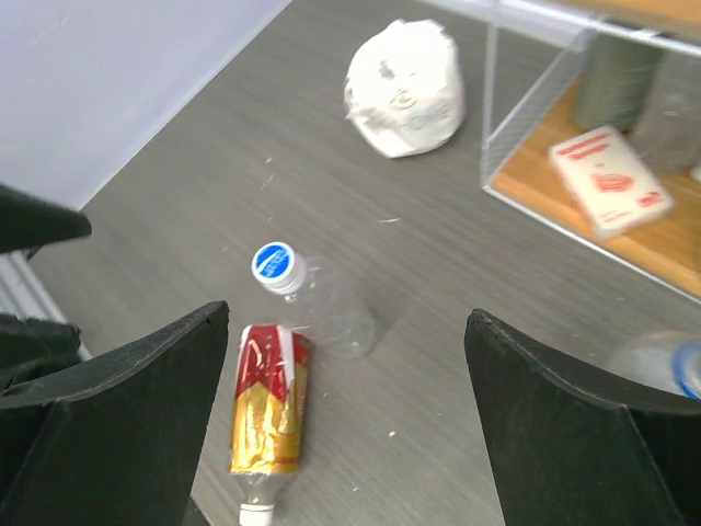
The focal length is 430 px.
[request] On which side of the small round white plastic cap at <278, 269>, left or right as the camera sees it, should a brace go so it doesn't tip when the gripper pulls it sideways?
[reply] right
[request] Nudging the small round white plastic cap at <278, 269> sideways with fingers on its right side in the camera's view: toward the gripper or away from the gripper?
[reply] away from the gripper
